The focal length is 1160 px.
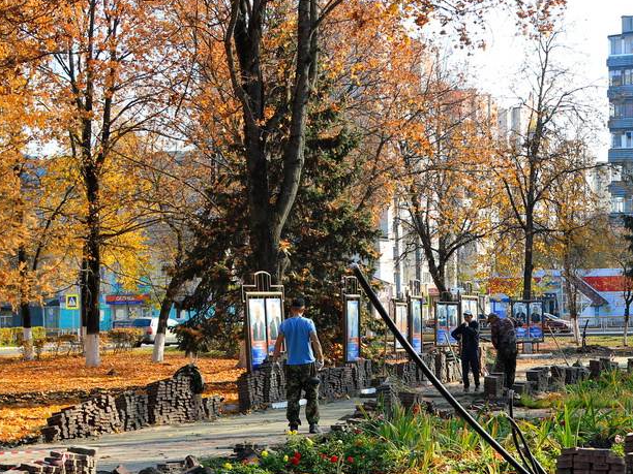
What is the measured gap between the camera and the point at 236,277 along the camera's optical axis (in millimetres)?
34668

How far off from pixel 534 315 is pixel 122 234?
2633 centimetres

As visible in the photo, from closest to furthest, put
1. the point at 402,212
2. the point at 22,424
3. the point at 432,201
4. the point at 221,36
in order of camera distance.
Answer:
the point at 22,424 < the point at 221,36 < the point at 432,201 < the point at 402,212

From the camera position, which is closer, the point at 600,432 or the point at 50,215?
the point at 600,432

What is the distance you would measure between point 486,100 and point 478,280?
9.90 m

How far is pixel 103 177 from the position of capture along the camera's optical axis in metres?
35.8

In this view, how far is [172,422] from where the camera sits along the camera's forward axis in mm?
20313

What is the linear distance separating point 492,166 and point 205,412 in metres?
23.0

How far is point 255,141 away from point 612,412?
10784 mm

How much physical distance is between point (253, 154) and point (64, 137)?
1139cm

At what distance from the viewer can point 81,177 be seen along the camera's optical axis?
3521 cm

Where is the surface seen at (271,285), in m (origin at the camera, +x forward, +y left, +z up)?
(23.58, 0.89, -0.98)

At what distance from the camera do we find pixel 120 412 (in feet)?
62.8

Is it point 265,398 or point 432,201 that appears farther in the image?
point 432,201

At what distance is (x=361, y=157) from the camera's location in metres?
38.3

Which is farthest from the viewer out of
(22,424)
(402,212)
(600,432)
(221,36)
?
(402,212)

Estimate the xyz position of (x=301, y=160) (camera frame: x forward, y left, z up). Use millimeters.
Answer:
(24242, 292, 1575)

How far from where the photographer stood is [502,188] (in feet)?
166

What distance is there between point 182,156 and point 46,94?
19893 millimetres

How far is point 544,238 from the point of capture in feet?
172

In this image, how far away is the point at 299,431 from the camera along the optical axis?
17675mm

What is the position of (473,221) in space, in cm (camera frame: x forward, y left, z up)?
(5086, -691, 70)

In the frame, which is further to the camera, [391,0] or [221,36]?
[221,36]
